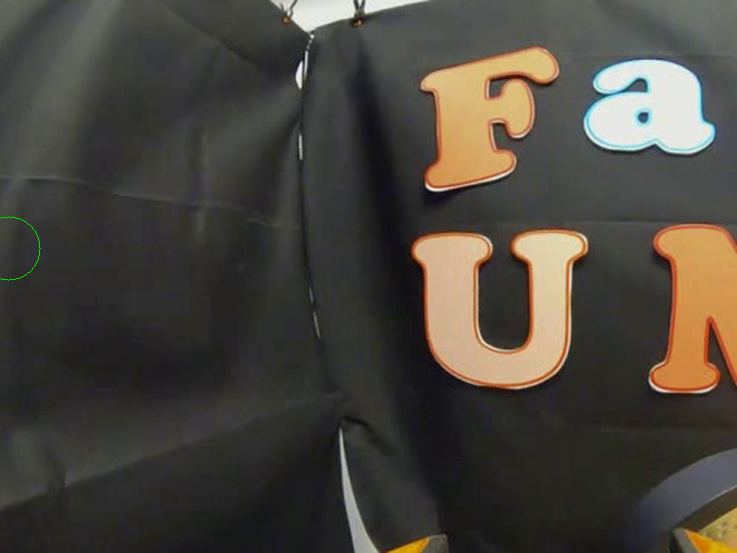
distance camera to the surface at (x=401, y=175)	958 mm
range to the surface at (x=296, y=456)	852 mm
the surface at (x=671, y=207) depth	678 mm
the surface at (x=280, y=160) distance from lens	999 mm
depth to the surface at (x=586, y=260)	747 mm
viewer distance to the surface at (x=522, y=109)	835 mm
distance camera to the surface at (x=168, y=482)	594 mm
